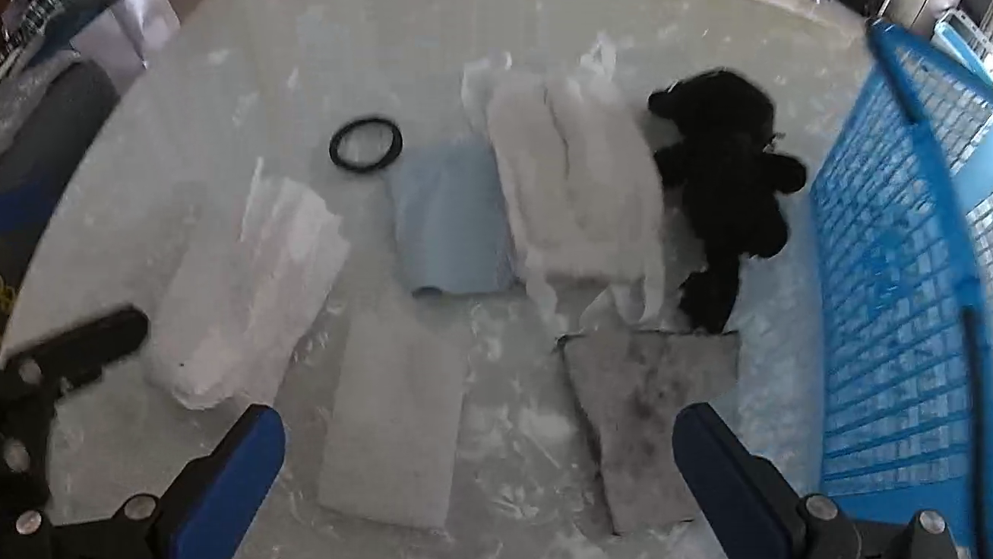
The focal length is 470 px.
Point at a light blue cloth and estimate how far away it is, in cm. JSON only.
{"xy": [448, 223], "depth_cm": 25.1}
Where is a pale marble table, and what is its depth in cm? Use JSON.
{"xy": [232, 36], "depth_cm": 36.4}
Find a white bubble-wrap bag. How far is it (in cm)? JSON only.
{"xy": [251, 279], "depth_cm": 19.9}
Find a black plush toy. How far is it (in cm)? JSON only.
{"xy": [726, 166], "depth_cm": 21.9}
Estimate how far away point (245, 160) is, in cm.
29.1
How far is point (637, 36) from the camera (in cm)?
33.1
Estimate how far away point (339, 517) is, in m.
0.191
